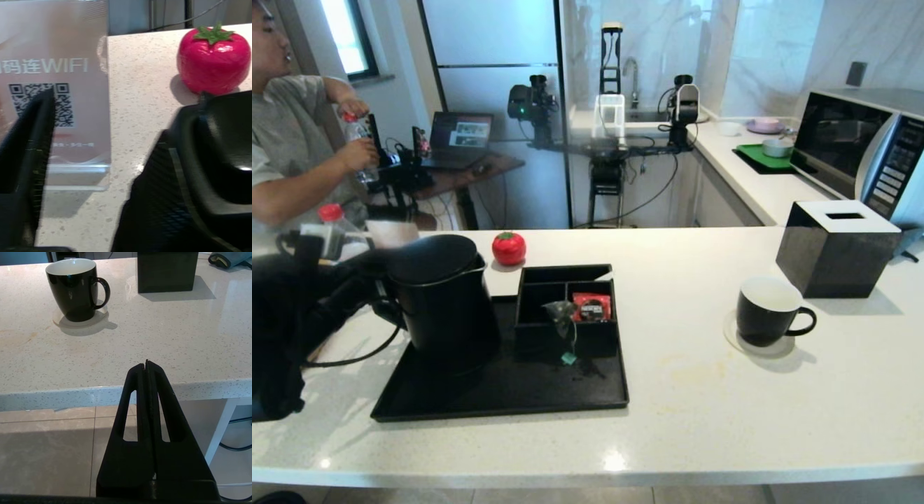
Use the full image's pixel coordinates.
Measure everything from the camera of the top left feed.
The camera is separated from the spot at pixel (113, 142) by 12.5 inches.
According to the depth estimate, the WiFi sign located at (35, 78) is 8.6 inches from the camera.
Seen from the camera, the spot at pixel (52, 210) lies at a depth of 10.1 inches.
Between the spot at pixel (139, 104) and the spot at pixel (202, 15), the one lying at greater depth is the spot at pixel (202, 15).
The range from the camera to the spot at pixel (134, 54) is 17.7 inches.
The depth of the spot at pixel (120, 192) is 10.8 inches.
